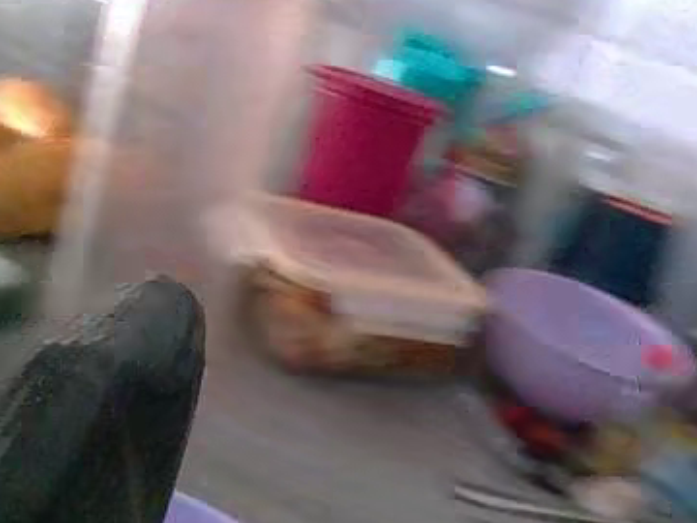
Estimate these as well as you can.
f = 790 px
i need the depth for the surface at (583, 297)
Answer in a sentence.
Relative to the camera, the surface at (583, 297) sits at a depth of 21.7in.
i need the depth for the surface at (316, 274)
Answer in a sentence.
Relative to the camera, the surface at (316, 274) sits at a depth of 16.4in.
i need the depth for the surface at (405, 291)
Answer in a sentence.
Relative to the camera, the surface at (405, 291) sits at a depth of 17.0in.
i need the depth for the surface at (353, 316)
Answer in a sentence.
Relative to the camera, the surface at (353, 316) sits at a depth of 16.3in.
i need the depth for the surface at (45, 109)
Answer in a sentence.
Relative to the camera, the surface at (45, 109) sits at a depth of 23.4in.
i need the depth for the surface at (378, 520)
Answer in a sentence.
Relative to the camera, the surface at (378, 520) sits at a depth of 13.5in.
